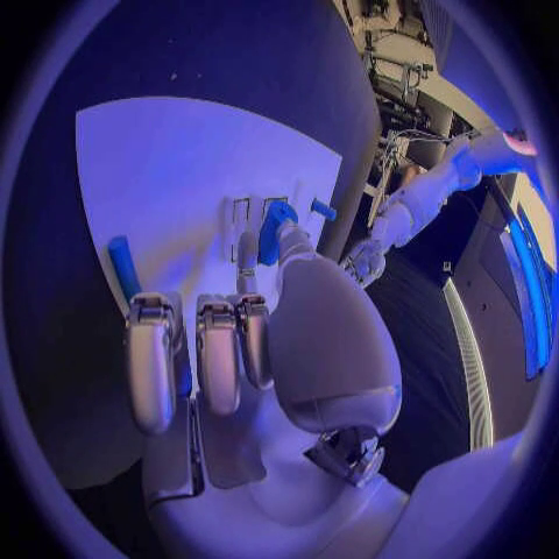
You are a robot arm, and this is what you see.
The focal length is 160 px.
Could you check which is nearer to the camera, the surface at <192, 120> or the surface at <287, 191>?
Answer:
the surface at <192, 120>
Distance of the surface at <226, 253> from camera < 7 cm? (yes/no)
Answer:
no
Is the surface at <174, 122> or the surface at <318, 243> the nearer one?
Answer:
the surface at <174, 122>
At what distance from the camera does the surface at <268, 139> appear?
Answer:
14.1 cm
